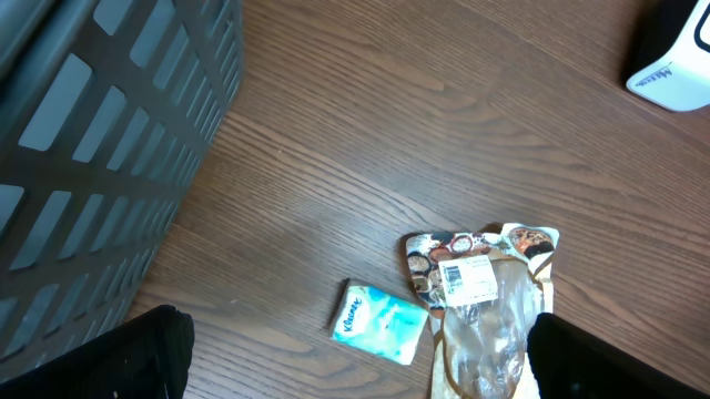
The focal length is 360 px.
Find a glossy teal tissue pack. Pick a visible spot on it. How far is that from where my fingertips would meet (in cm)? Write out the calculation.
Where the fingertips would meet: at (352, 328), depth: about 9.5 cm
Glossy teal tissue pack: at (378, 321), depth: about 30.9 cm
Forward = object depth - fingertip depth = 30.9 - 9.5 = 21.4 cm
Right of the fingertips: about 2.0 cm
Down from the fingertips: about 7.1 cm
Distance = sqrt(forward^2 + right^2 + down^2) = sqrt(21.4^2 + 2.0^2 + 7.1^2) = 22.6 cm
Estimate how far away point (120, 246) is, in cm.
20.7
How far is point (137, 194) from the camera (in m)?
0.20
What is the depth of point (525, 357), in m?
0.33
